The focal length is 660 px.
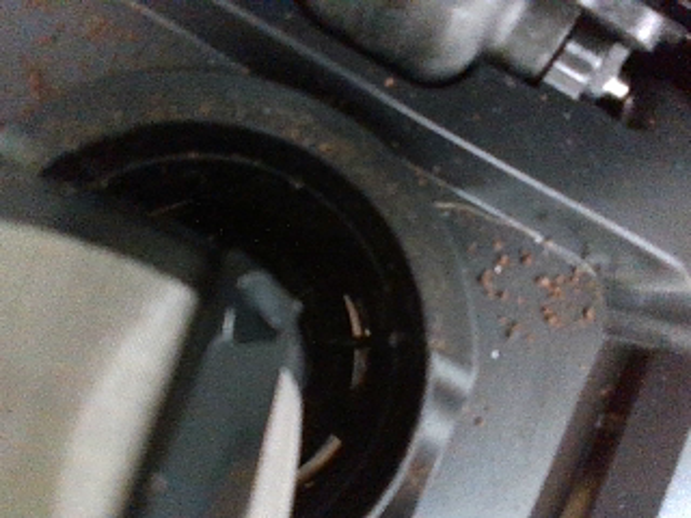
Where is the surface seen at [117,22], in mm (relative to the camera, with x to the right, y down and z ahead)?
(-28, -28, 78)

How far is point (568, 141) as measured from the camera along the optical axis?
0.251 feet

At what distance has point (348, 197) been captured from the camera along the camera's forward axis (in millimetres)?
76

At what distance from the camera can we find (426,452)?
0.233ft

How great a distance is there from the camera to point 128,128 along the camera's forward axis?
0.068 m

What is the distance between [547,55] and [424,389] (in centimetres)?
4.0

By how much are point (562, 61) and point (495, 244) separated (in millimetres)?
23

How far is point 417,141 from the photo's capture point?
7.7 cm

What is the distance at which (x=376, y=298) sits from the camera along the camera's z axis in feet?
0.274

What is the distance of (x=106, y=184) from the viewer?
0.077 m

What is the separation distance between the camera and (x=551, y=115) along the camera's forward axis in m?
0.077

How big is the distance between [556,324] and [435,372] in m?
0.021

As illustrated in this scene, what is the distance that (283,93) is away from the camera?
0.071 m

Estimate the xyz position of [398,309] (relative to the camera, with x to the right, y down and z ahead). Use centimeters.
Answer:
(0.5, 0.6, 7.8)

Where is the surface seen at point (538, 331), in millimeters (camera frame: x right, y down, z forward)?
(23, 9, 82)
